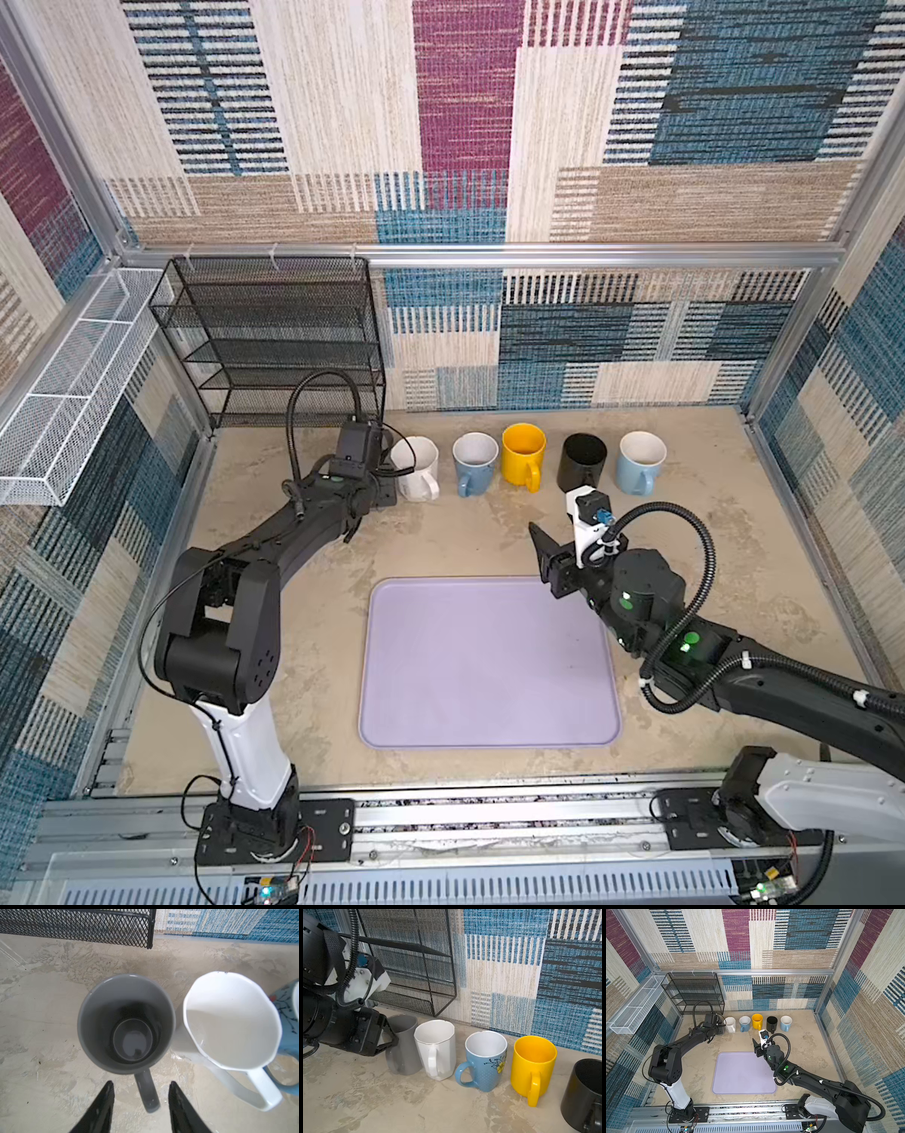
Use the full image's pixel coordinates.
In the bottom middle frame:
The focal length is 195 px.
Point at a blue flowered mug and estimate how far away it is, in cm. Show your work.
Position in the image: (485, 1061)
Edge pixels: (465, 1054), (503, 1067)
Apparent size = sqrt((503 - 465)^2 + (1067 - 1054)^2) = 40 px
Physical size ≈ 7.7 cm
Depth = focal length * physical size / apparent size = 195 * 7.7 / 40 = 37.5 cm
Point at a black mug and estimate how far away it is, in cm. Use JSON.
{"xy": [591, 1094], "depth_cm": 30.1}
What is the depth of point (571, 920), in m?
0.424
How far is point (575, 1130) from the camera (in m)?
0.354
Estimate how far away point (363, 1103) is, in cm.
40.9
